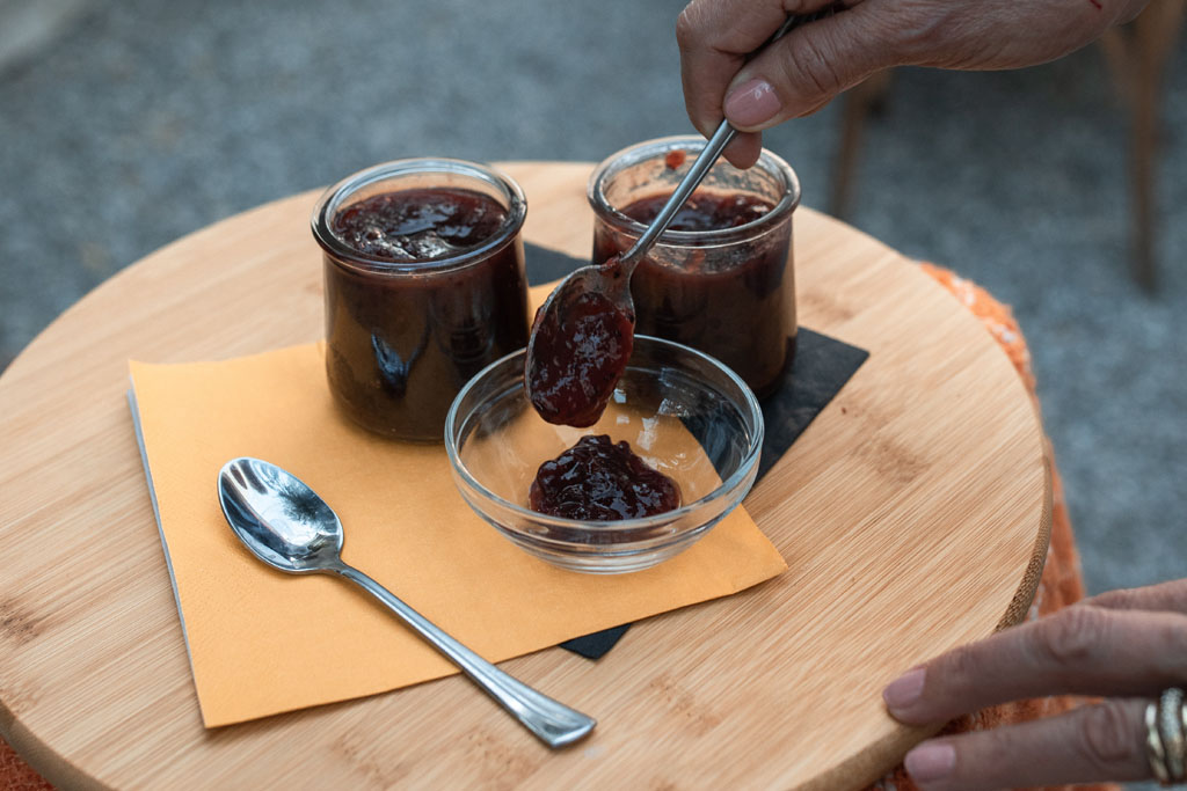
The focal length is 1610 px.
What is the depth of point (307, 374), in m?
0.538
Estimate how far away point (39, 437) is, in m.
0.516
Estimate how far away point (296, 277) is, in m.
0.593
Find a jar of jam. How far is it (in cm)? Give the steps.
Position in the image: (419, 287)
Edge pixels: (388, 437), (445, 159)
Size in pixels = √((445 − 388)² + (437 − 159)²) = 284 px
Actual size ≈ 8.8 cm
Depth = focal length × actual size ÷ size in pixels = 1610 × 8.8 ÷ 284 = 49.9 cm
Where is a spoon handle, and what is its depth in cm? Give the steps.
Position in the image: (488, 675)
Edge pixels: (339, 565), (579, 739)
Size in pixels = √((579 − 339)² + (739 − 565)²) = 296 px
Actual size ≈ 7.9 cm
Depth = focal length × actual size ÷ size in pixels = 1610 × 7.9 ÷ 296 = 43.0 cm
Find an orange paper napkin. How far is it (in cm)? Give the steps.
Position in the image: (383, 539)
Edge pixels: (159, 500), (786, 566)
Size in pixels = √((786 − 159)² + (566 − 500)²) = 630 px
Actual size ≈ 18.1 cm
Depth = focal length × actual size ÷ size in pixels = 1610 × 18.1 ÷ 630 = 46.3 cm
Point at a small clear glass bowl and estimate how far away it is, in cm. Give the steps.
Position in the image: (640, 414)
Edge pixels: (452, 468), (761, 438)
Size in pixels = √((761 − 452)² + (468 − 438)²) = 310 px
Actual size ≈ 9.7 cm
Depth = focal length × actual size ÷ size in pixels = 1610 × 9.7 ÷ 310 = 50.4 cm
